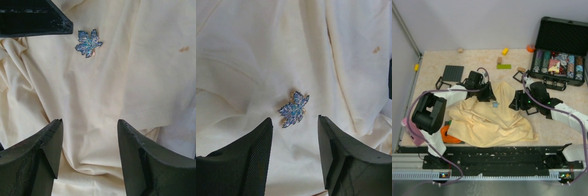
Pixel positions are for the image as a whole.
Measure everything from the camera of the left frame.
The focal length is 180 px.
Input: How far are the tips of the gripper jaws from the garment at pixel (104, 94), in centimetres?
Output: 10
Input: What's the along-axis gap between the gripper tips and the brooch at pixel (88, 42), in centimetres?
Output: 14
